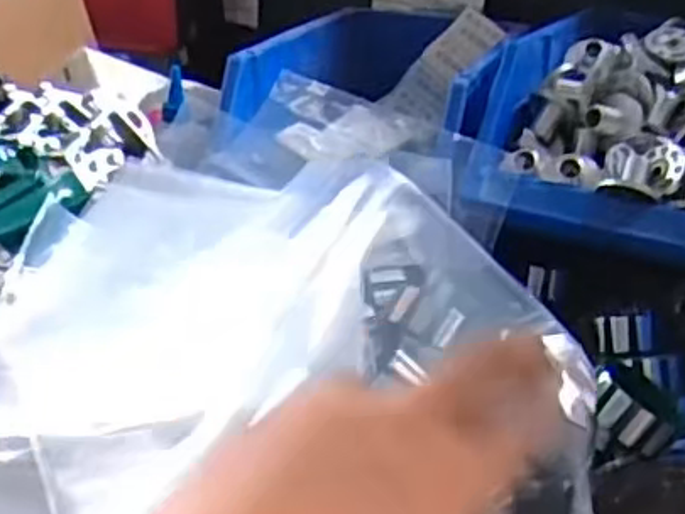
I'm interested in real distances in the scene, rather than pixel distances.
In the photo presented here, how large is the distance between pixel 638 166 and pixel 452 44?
328 millimetres

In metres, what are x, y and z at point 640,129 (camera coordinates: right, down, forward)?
(0.219, -0.094, 0.718)

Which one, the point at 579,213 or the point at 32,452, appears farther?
the point at 579,213

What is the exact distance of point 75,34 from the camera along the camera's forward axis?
0.979 meters

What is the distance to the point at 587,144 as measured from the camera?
2.426 ft

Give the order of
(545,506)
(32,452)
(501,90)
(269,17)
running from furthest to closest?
(269,17) > (501,90) > (545,506) > (32,452)

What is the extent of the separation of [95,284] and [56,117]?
7.94 inches

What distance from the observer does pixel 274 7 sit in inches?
44.73

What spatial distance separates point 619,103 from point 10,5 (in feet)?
1.848

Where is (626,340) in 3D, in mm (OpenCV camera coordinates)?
(199, 59, 682)

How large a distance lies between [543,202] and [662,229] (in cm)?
8.5

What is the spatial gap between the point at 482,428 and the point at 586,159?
479 millimetres

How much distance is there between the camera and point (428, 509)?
0.258m

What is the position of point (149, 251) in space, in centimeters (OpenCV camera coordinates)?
(-12.6, -0.4, 64.7)

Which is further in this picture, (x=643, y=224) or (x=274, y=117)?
(x=274, y=117)

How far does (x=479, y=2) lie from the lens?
100.8 centimetres

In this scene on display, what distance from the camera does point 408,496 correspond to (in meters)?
0.254

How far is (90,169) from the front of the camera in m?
0.728

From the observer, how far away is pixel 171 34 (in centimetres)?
109.2

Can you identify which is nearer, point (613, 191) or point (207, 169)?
point (613, 191)

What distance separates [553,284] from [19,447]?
432 millimetres

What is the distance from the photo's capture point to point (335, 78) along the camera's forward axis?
3.224 feet

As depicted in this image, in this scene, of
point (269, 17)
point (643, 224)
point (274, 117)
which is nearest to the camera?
point (643, 224)
